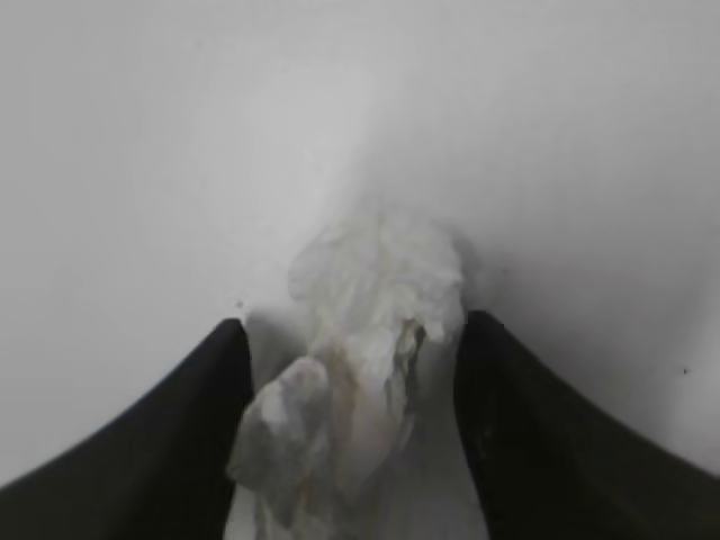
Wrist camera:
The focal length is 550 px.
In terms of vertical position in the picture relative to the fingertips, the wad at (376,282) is further up.
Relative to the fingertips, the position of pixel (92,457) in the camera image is lower.
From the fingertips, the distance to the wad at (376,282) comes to 0.023 m.
